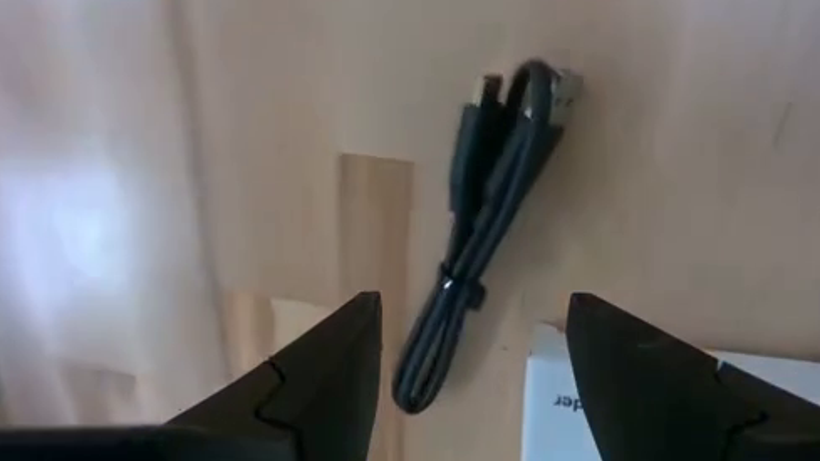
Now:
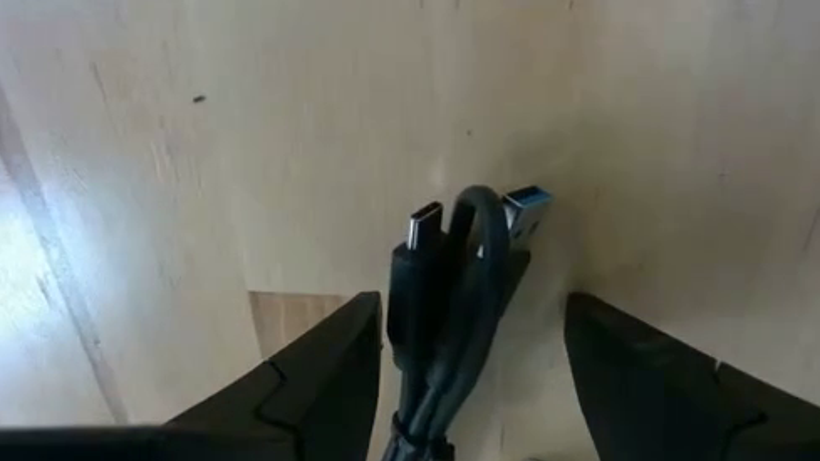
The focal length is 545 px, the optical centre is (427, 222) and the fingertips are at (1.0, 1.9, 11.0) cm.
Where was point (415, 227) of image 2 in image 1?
[481, 87]
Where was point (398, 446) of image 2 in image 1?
[441, 287]
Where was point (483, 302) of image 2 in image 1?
[527, 155]
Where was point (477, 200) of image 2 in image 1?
[531, 69]
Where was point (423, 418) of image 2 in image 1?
[465, 261]
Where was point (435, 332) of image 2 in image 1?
[486, 176]
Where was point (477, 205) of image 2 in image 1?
[531, 73]
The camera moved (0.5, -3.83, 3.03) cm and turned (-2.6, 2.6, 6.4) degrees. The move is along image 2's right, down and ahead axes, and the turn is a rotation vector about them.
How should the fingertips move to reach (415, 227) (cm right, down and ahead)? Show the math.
Same point in image 1: (481, 87)
Lens distortion: small
With the camera's turn undone = (481, 87) rotated by (2.6, -2.6, -6.4) degrees = (440, 57)
Parallax in y = 57 − 227 = -170 px
Pixels from centre = 57 − 222 = -165 px
Depth = (focal length × move down − pixels from centre × move ahead) / parallax = (545 × (-3.83) − (-165) × 3.03) / (-170) = (-2087.35 − (-499.95)) / (-170) = -1587.4 / (-170) = 9.3 cm
Right of the camera = (x − centre x) × depth / focal length = (415 − 427) × 9.3 / 545 = -0.2 cm
Down from the camera = (y − centre y) × depth / focal length = (227 − 222) × 9.3 / 545 = 0.1 cm
From the fingertips = (right, down, depth) − fingertips = (-0.2, 0.1, 9.3) − (1.0, 1.9, 11.0) = (-1.2, -1.8, -1.7) cm
Between the fingers? no
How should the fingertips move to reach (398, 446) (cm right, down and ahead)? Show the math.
Same point in image 1: (441, 287)
Lens distortion: small
With the camera's turn undone = (441, 287) rotated by (2.6, -2.6, -6.4) degrees = (422, 261)
Parallax in y = 261 − 446 = -185 px
Pixels from centre = 261 − 222 = 39 px
Depth = (focal length × move down − pixels from centre × move ahead) / parallax = (545 × (-3.83) − 39 × 3.03) / (-185) = (-2087.35 − 118.17) / (-185) = -2205.52 / (-185) = 11.9 cm
Right of the camera = (x − centre x) × depth / focal length = (398 − 427) × 11.9 / 545 = -0.6 cm
Down from the camera = (y − centre y) × depth / focal length = (446 − 222) × 11.9 / 545 = 4.9 cm
From the fingertips = (right, down, depth) − fingertips = (-0.6, 4.9, 11.9) − (1.0, 1.9, 11.0) = (-1.6, 3.0, 0.9) cm
Between the fingers? no
